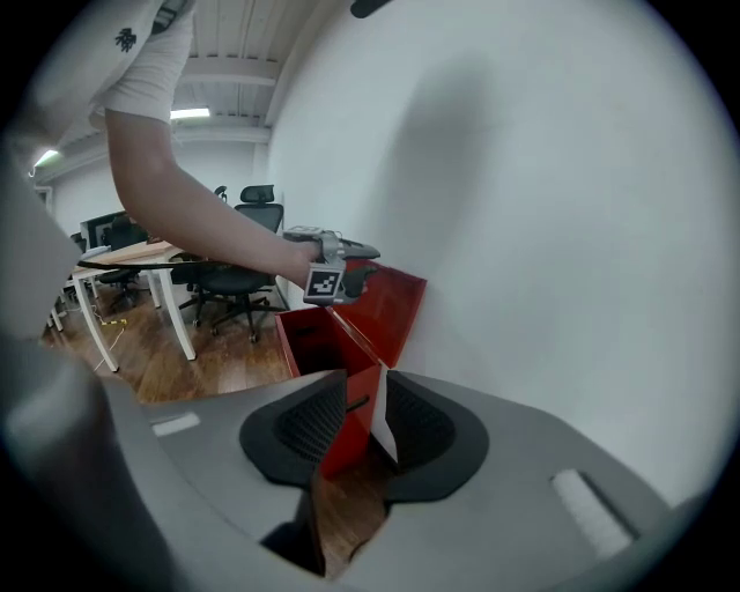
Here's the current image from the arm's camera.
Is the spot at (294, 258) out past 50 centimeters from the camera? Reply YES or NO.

NO

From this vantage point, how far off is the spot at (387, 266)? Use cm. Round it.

39 centimeters

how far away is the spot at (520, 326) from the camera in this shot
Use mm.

206 millimeters

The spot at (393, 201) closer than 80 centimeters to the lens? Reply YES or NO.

YES

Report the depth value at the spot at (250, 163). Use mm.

1857 millimeters

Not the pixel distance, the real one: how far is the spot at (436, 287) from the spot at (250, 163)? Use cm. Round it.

306 centimeters

